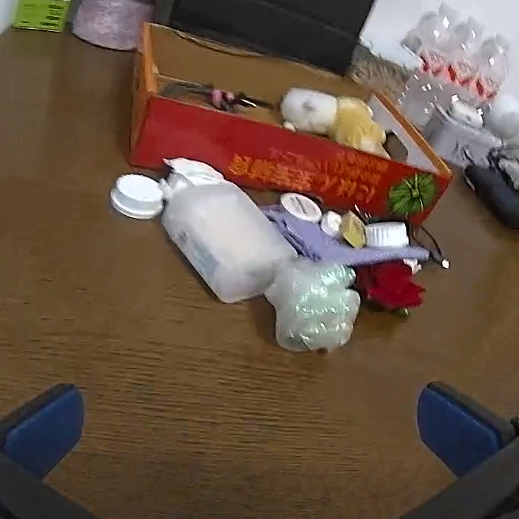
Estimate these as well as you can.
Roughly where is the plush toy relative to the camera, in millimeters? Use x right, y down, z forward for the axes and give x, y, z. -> (96, -173, 621)
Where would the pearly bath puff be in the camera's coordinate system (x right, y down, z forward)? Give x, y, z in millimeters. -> (41, 30, 328)
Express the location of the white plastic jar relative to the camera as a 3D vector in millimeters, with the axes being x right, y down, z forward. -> (-18, -13, 356)
